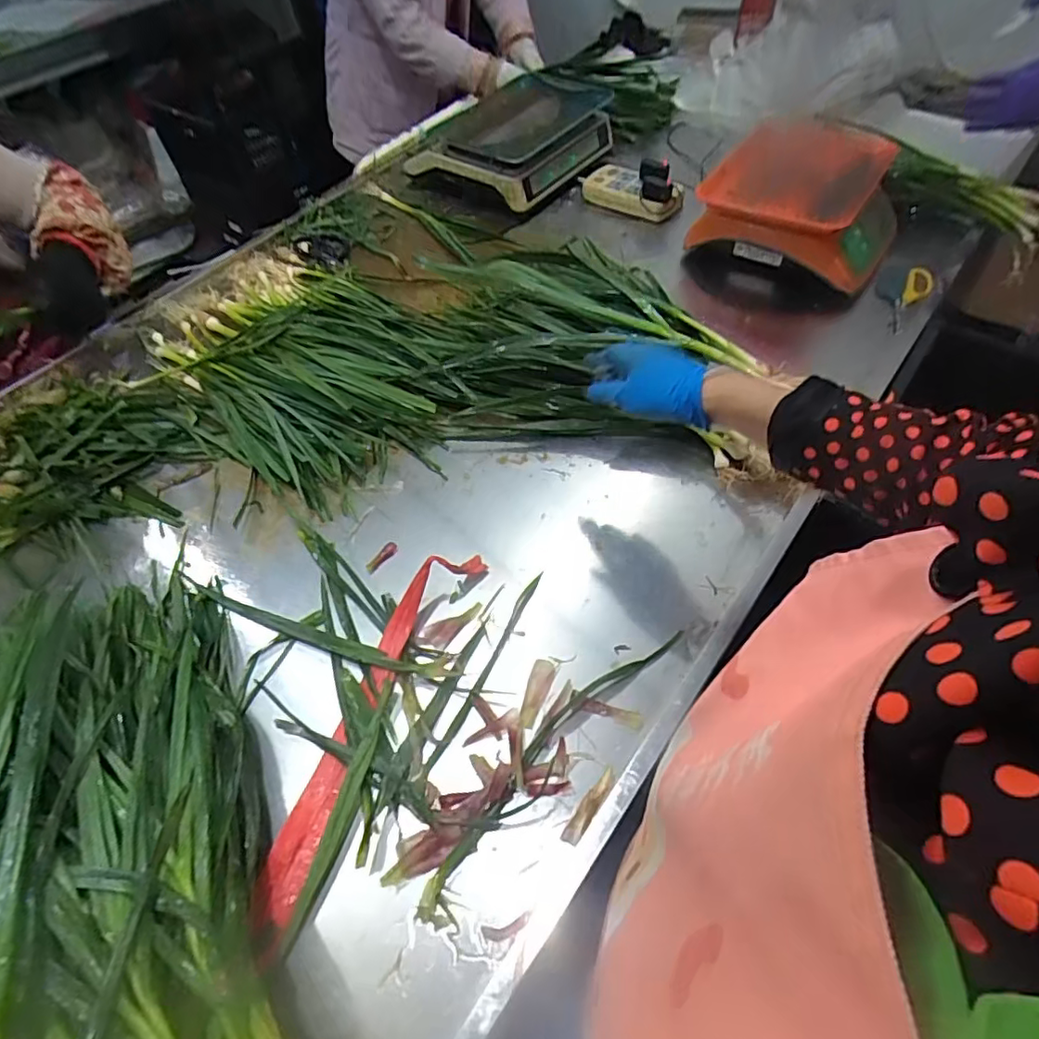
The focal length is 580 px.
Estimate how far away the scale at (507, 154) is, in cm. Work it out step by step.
Edge pixels: (402, 169), (606, 90)
Real size ≈ 42.2 cm
Size in pixels = √((606 − 402)² + (169 − 90)²) = 219 px
Distance from the camera = focal length × real size / size in pixels = 580 × 42.2 / 219 = 111.8 cm
